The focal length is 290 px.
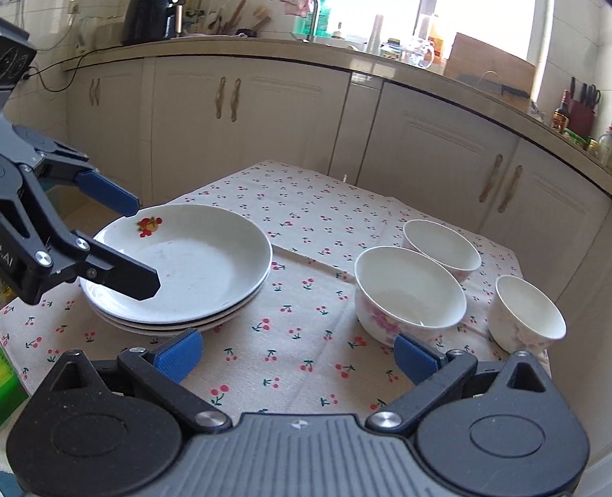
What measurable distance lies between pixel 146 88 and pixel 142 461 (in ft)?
4.142

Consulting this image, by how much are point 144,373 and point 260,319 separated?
7.66 inches

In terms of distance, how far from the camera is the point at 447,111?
63.4 centimetres

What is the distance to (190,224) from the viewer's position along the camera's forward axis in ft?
1.043

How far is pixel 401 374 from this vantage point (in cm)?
23.3

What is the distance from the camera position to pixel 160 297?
0.244 meters

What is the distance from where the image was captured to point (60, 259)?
0.083 meters

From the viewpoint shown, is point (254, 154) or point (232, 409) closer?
point (232, 409)

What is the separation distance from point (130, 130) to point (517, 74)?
160.0 centimetres

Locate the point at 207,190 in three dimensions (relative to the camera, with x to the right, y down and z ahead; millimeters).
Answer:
(-161, -96, 465)

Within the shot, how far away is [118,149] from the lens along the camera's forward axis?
1134mm

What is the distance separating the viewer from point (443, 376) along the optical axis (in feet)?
0.236

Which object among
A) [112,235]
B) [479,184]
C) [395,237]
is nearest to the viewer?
[112,235]

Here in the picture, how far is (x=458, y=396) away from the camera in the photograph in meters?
0.072

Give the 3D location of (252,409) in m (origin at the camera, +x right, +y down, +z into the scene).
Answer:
(-0.037, 0.113, 0.186)

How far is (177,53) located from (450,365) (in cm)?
110.0

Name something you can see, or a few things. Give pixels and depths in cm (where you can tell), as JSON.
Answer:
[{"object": "cherry-print cloth", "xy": [309, 213], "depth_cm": 45.4}, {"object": "green box", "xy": [2, 369]}]

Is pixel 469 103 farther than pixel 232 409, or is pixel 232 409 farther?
pixel 469 103
